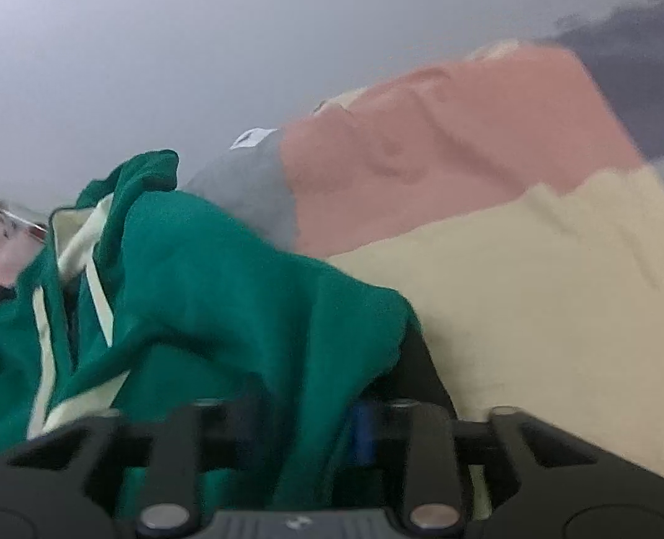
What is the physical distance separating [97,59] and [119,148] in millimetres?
328

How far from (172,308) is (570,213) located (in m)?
0.215

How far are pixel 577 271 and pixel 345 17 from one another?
123.2cm

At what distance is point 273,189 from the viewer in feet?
1.105

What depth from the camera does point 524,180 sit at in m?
0.222

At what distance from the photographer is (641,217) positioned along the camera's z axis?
17.5cm

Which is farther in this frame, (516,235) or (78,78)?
(78,78)

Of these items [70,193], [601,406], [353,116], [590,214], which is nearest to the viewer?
[601,406]

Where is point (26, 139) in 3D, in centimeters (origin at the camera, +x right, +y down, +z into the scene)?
(-111.1, -48.6, 136.9)

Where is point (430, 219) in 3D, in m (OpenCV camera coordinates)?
(0.054, -0.027, 0.245)

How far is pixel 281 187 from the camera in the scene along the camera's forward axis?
0.334m

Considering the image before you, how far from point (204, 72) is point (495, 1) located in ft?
2.952

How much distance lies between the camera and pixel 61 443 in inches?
2.79

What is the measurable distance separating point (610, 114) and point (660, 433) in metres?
0.173

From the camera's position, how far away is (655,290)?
15.3cm

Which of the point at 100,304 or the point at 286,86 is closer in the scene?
the point at 100,304

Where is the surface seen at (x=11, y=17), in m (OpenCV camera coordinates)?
(-1.036, -0.846, 1.072)

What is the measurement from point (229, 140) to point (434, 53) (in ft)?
2.314

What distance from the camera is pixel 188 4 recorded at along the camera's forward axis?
1.131m

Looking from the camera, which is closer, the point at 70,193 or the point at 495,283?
the point at 495,283

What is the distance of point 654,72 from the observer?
208mm

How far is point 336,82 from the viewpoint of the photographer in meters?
1.310

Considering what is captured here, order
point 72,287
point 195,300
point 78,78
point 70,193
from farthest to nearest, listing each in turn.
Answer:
point 70,193, point 78,78, point 72,287, point 195,300
